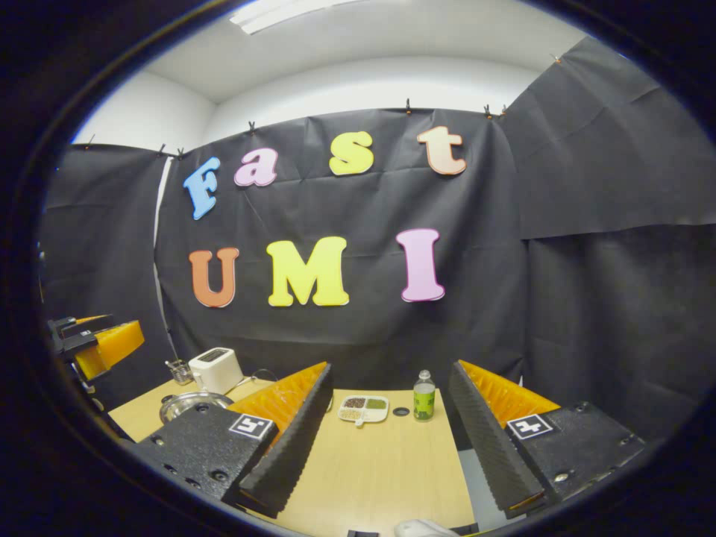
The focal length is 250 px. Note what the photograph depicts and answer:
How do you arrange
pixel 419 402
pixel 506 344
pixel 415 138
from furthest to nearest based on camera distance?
1. pixel 415 138
2. pixel 506 344
3. pixel 419 402

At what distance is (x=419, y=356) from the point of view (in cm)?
90.7

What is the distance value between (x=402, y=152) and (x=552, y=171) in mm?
657

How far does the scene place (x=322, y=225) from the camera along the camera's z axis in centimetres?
101.8

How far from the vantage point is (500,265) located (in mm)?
837

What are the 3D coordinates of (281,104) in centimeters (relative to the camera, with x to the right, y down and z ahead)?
(-54.4, -119.4, 114.9)

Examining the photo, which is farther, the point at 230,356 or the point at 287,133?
the point at 287,133

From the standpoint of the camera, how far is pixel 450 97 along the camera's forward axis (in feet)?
3.11

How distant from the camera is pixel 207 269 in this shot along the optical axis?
1.03 meters

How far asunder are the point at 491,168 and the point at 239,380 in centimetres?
154.9

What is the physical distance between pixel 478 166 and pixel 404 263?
589 mm

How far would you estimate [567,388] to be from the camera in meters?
0.47

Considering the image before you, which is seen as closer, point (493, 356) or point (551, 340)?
point (551, 340)

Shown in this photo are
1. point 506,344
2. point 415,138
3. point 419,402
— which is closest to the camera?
point 419,402

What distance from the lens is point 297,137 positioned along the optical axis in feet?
3.49

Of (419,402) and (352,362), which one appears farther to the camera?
(352,362)

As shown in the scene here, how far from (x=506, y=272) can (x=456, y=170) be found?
546mm

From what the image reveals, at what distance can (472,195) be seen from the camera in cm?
86.9

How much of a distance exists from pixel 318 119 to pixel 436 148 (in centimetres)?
64.9

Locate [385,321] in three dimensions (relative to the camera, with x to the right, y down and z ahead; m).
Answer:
(0.109, 0.239, 0.933)

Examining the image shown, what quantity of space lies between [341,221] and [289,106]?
3.326 feet

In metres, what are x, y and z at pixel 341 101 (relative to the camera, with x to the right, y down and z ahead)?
(-0.140, -1.091, 1.069)

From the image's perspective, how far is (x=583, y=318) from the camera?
48.0 cm
